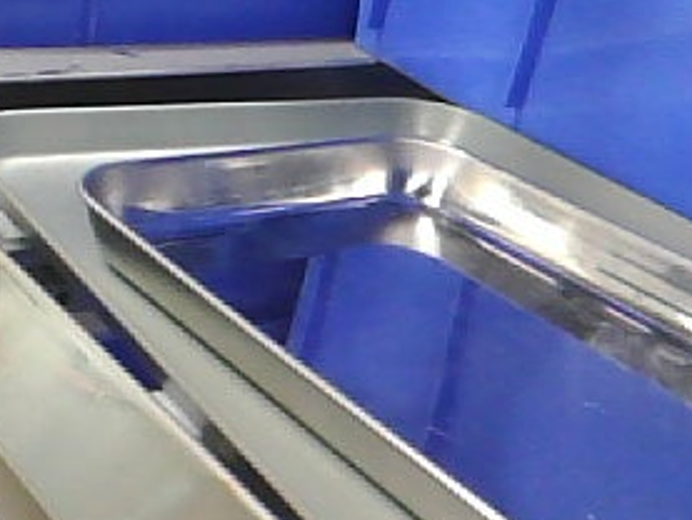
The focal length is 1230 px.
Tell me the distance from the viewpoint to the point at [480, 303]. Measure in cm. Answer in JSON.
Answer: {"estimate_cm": 44.8}
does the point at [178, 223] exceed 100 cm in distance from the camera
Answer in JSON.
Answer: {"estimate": false}
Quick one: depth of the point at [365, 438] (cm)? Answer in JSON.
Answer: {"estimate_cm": 31.3}
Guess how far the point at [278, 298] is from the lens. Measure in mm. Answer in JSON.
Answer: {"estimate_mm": 423}
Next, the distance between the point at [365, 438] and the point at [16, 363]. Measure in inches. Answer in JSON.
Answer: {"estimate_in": 4.6}
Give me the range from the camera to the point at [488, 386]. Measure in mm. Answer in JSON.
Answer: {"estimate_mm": 396}
